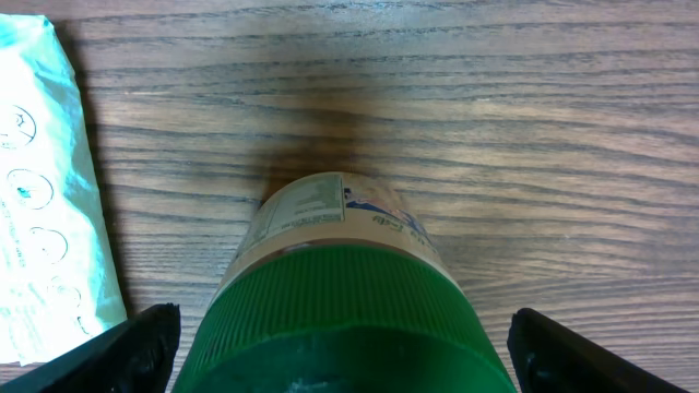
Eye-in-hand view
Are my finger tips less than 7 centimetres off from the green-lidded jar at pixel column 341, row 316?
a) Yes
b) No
a)
